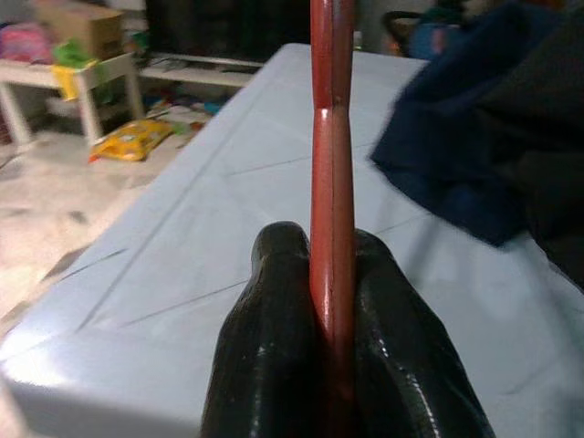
- Range to point column 138, row 393 (mm)? Digits only.
= 146
- please estimate depth for point column 515, row 175
In mm, please. Digits only.
= 208
- Guess how far point column 140, row 291 is from the lens. In mm, please. Digits only.
= 189
- From where this photo was taken, how far away is point column 377, row 167 (mm)? Digits only.
= 318
- Looking at this photo, what's the depth of point column 543, row 205 (mm)? Digits only.
= 195
- Check whether the distance from the camera to point column 280, row 153 is below 800 millimetres. Return a boolean.
= True
